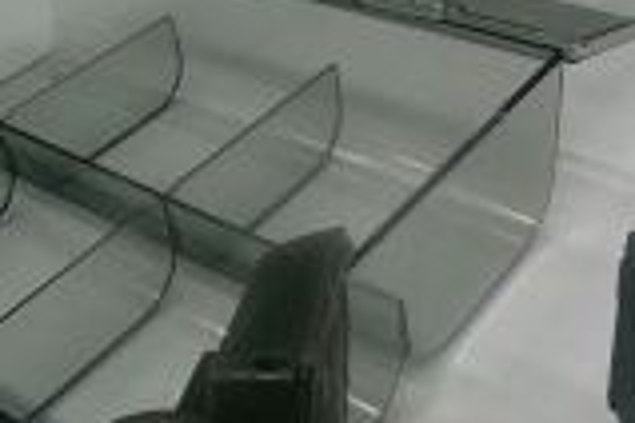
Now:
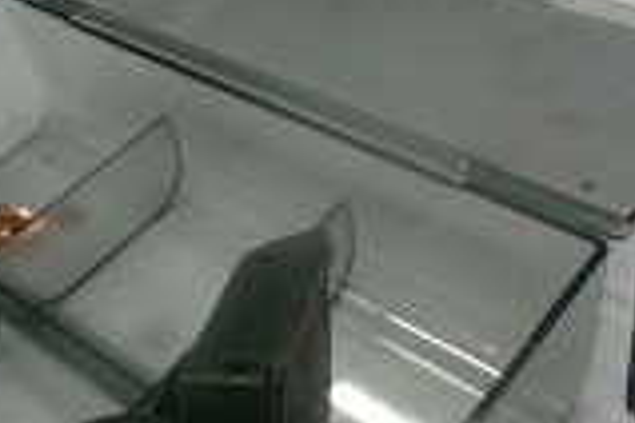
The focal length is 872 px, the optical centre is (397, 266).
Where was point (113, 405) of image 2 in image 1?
[120, 245]
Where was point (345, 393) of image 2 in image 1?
hidden
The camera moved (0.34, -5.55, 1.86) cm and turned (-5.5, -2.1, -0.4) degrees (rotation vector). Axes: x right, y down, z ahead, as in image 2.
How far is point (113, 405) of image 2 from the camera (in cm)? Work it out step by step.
Same point in image 1: (120, 245)
Lens distortion: small
Without the rotation = (120, 245) rotated by (5.5, 2.1, 0.4) degrees = (153, 160)
Disparity in y = 160 - 405 = -245 px
Pixels from centre = 160 - 266 = -106 px
Depth = (focal length * move down - pixels from centre * move ahead) / disparity = (872 * (-5.55) - (-106) * 1.86) / (-245) = (-4839.6 - (-197.16)) / (-245) = -4642.44 / (-245) = 18.9 cm
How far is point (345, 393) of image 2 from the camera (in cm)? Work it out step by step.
Same point in image 1: hidden, so can't triangulate
Estimated depth ~ 18.7 cm
